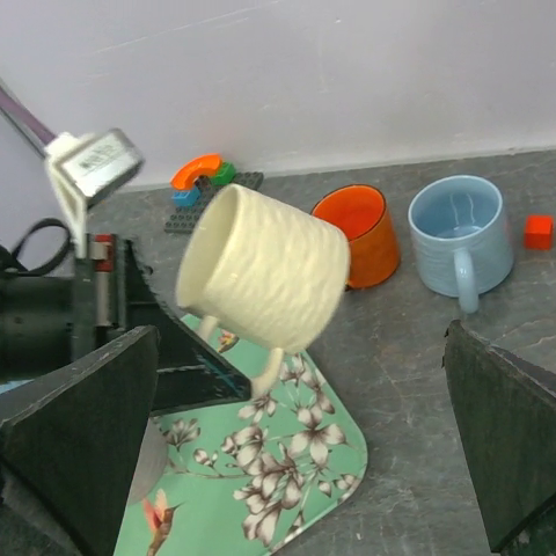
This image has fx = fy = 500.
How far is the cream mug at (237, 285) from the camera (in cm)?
32.6
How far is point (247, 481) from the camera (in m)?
0.472
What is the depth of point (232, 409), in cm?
53.0
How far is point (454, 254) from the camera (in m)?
0.469
